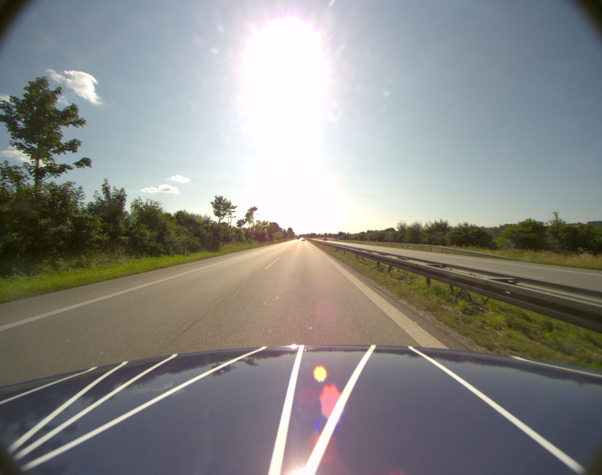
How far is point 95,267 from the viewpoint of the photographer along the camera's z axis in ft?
38.0

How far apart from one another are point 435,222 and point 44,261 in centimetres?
5255

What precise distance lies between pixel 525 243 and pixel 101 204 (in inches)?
1568

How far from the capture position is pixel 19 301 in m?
6.22

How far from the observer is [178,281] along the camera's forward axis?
871 centimetres

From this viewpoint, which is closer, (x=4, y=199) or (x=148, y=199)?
(x=4, y=199)

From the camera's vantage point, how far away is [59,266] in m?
10.1

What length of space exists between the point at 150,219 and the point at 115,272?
9509 mm

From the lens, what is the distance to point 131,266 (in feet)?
38.1

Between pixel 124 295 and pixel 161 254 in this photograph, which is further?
pixel 161 254

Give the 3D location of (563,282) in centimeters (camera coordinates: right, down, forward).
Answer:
(979, 162, 794)

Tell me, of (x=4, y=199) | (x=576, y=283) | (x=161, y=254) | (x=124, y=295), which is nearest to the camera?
(x=124, y=295)

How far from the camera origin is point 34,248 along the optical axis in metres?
9.71

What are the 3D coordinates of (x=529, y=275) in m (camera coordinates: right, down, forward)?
(10.15, 1.60, 9.43)

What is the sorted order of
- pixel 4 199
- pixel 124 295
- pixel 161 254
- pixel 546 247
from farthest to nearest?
pixel 546 247 > pixel 161 254 > pixel 4 199 > pixel 124 295

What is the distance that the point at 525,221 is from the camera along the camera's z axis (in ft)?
79.3

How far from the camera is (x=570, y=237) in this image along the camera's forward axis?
65.0 feet

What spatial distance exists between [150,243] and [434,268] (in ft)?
64.0

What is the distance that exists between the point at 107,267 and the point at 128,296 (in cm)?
798

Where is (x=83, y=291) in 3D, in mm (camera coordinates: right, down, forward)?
(-7736, 1817, 7459)

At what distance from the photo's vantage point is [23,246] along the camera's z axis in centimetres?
911

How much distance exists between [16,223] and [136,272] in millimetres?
4874

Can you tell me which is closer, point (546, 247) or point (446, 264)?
point (446, 264)
